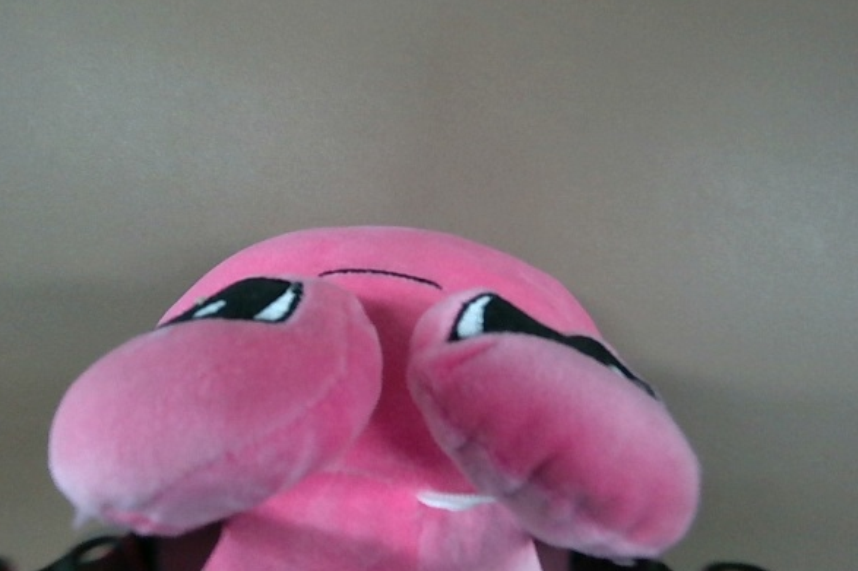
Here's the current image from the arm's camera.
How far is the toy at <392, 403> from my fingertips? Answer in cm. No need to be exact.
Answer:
4 centimetres
